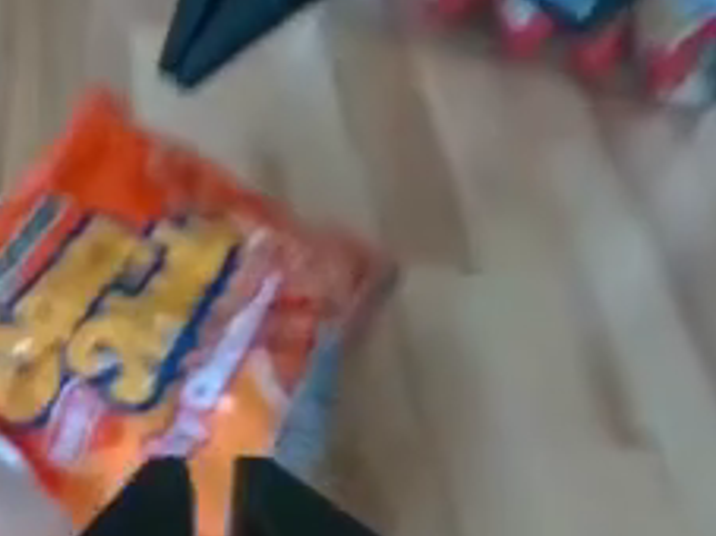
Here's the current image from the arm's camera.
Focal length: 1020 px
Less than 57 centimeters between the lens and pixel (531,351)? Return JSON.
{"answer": true}
